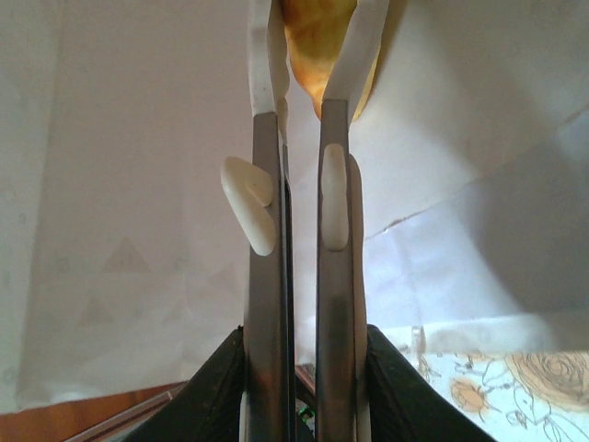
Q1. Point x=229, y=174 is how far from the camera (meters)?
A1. Roughly 0.08m from the viewpoint.

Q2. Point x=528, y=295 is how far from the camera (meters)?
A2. Roughly 0.15m from the viewpoint.

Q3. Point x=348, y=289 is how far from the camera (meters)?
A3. Roughly 0.08m from the viewpoint.

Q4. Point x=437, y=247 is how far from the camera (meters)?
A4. Roughly 0.19m from the viewpoint.

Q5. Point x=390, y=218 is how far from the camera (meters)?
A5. Roughly 0.21m from the viewpoint.

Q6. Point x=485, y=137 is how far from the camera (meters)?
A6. Roughly 0.15m from the viewpoint.

